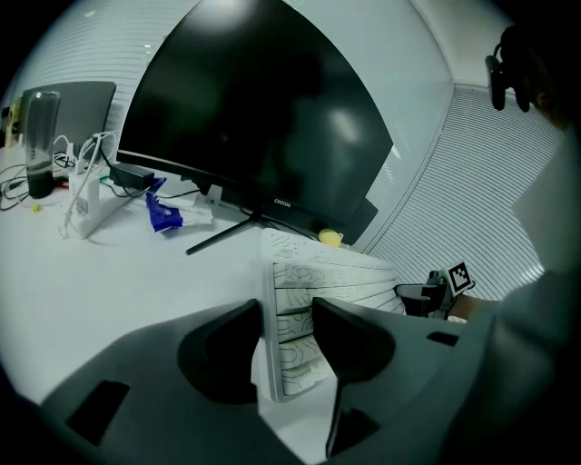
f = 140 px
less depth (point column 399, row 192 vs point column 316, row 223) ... point column 316, row 223
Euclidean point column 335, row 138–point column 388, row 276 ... 30.2 cm
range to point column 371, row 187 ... 59.9 cm
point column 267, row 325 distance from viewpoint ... 8.6 cm
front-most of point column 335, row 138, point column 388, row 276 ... point column 388, row 276
